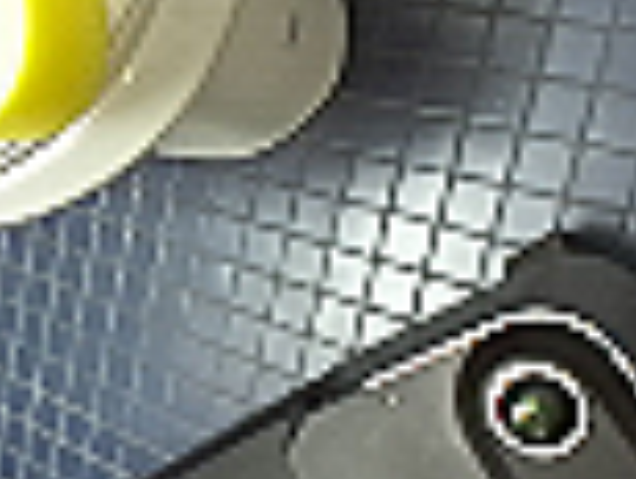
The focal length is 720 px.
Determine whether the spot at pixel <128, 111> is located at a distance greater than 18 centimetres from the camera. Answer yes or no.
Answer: yes
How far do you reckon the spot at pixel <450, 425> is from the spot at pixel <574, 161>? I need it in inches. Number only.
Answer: 13.3
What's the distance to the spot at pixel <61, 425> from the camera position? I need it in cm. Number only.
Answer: 95.3
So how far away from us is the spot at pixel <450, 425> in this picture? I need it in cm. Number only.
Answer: 46.2
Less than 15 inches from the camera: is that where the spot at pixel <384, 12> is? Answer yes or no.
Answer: no
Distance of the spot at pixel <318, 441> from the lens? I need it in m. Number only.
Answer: 0.500
